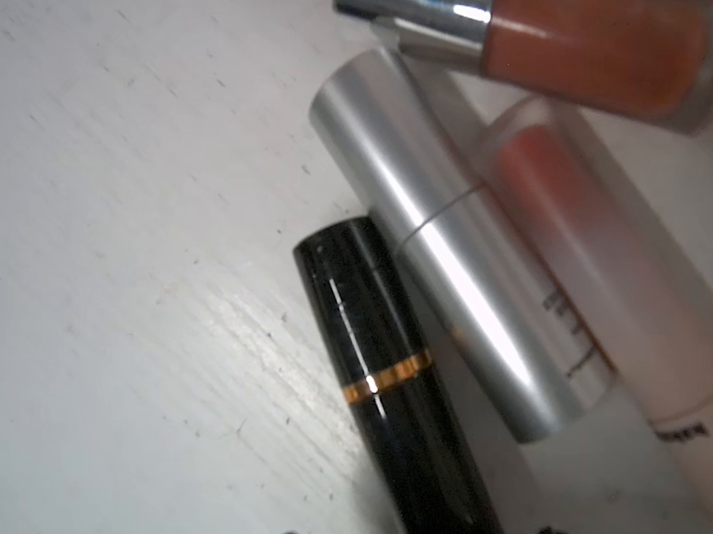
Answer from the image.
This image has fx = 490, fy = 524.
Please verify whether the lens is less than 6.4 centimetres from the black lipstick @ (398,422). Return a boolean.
False
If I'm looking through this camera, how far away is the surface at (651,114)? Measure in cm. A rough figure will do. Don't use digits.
Eight centimetres
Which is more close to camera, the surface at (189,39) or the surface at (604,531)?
The surface at (604,531)
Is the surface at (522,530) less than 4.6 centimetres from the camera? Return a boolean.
False
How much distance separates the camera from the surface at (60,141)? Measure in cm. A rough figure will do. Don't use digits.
Fourteen centimetres
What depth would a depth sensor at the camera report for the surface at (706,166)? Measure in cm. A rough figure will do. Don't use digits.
Nine centimetres
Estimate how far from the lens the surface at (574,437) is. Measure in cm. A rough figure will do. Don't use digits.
Ten centimetres
